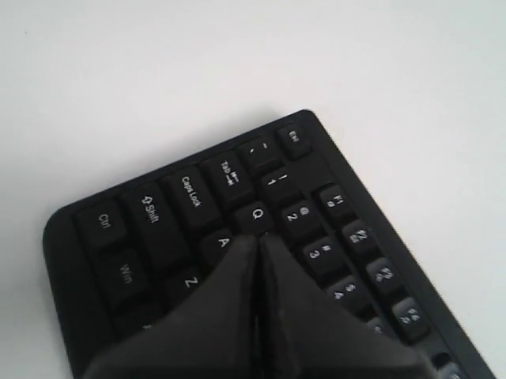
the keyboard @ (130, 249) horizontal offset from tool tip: 5.1 cm left
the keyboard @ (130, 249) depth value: 16.1 cm
